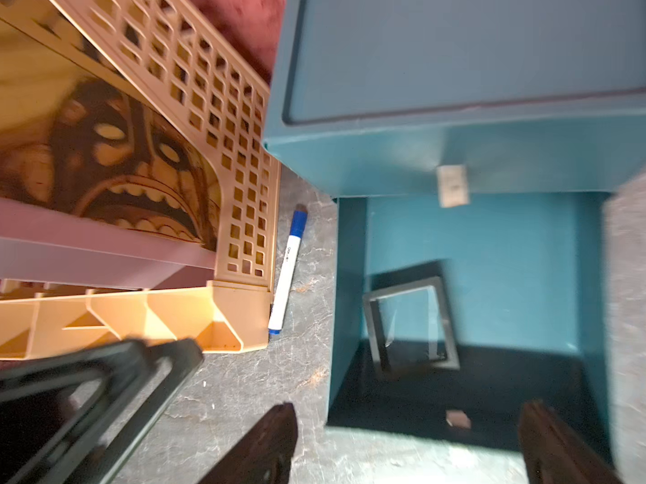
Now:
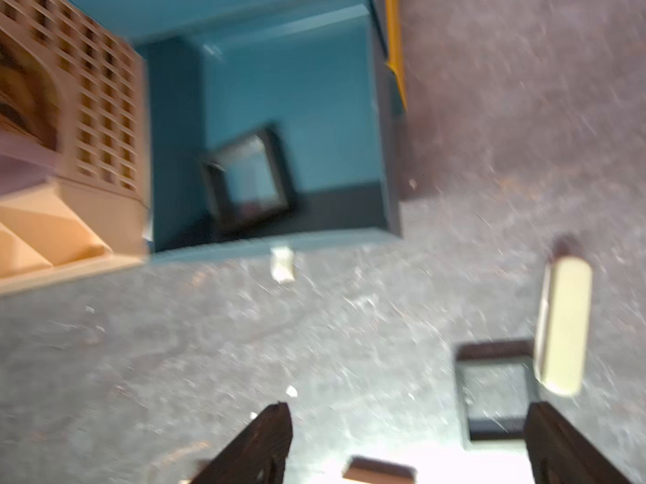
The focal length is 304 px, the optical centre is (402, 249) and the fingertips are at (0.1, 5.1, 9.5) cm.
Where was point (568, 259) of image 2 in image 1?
out of view
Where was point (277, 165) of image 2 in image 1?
[445, 313]
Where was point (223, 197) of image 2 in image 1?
[380, 333]
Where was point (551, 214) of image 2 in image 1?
out of view
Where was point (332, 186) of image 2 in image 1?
[504, 346]
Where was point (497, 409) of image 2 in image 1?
out of view
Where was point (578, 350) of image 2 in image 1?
out of view
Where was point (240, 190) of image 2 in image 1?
[398, 328]
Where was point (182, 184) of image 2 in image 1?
[347, 317]
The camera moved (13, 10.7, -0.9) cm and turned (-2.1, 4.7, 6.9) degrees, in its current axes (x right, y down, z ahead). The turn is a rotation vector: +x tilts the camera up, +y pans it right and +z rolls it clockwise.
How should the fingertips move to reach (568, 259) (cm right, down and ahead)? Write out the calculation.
Same point in image 1: out of view, so can't triangulate
Depth by eye ≈ 25.5 cm
Right of the camera = (x - centre x) * depth / focal length = (568 - 402) * 25.5 / 304 = 13.9 cm
Down from the camera = (y - centre y) * depth / focal length = (259 - 249) * 25.5 / 304 = 0.8 cm
From the fingertips = (right, down, depth) - fingertips = (13.9, 0.8, 25.5) - (0.1, 5.1, 9.5) = (13.8, -4.3, 16.0) cm
Is that point where the fingertips would close? no
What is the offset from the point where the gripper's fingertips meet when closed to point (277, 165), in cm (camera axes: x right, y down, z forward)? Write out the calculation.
Same point in image 1: (445, 313)
Lens distortion: small
With the camera's turn undone = (445, 313) rotated by (2.1, -4.7, -6.9) degrees = (426, 297)
Disparity in x = 426 - 277 = 149 px
Pixels from centre = 426 - 402 = 24 px
Depth = (focal length * move right - pixels from centre * move ahead) / disparity = (304 * 13 - 24 * (-0.9)) / 149 = (3952 - (-21.6)) / 149 = 3973.6 / 149 = 26.7 cm
Right of the camera ≈ -11.0 cm
Down from the camera ≈ -6.9 cm
From the fingertips = (right, down, depth) - fingertips = (-11.0, -6.9, 26.7) - (0.1, 5.1, 9.5) = (-11.1, -12.0, 17.2) cm
Is that point where the fingertips would close? no
